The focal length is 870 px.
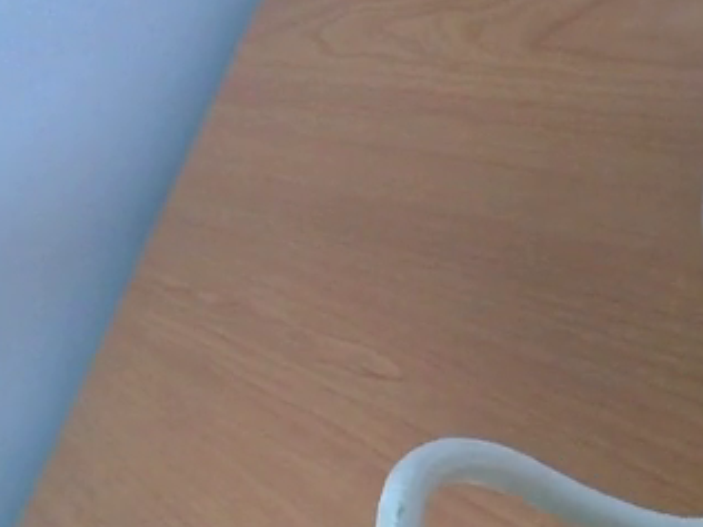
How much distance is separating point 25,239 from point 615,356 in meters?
0.484

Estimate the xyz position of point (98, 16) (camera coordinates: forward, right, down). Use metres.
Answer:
(0.663, -0.184, -0.179)

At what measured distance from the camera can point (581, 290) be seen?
33.2cm

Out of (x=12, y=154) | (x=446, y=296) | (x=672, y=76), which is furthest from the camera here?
(x=12, y=154)

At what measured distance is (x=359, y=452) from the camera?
0.389 metres

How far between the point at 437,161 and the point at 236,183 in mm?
191

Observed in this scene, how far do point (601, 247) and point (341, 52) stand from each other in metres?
0.263

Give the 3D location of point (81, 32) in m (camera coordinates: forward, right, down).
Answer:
(0.657, -0.196, -0.166)

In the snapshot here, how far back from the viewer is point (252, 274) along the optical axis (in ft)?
1.710

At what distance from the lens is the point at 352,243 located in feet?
1.499

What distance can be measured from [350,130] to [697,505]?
30.3 cm

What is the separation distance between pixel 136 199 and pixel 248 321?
0.236m

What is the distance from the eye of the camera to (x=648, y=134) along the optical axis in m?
0.338

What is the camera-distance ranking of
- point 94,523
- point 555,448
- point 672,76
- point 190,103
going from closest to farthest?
point 555,448
point 672,76
point 94,523
point 190,103

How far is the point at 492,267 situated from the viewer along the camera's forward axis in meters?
0.372

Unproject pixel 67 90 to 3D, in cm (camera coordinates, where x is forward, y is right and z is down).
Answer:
(65.8, -20.7, -12.5)

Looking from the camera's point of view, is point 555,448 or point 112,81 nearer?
point 555,448

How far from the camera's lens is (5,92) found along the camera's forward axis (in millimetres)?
635

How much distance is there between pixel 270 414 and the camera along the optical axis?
0.452 m

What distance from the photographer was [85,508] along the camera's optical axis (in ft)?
1.853

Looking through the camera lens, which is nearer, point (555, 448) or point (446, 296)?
point (555, 448)

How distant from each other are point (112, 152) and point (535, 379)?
1.478ft
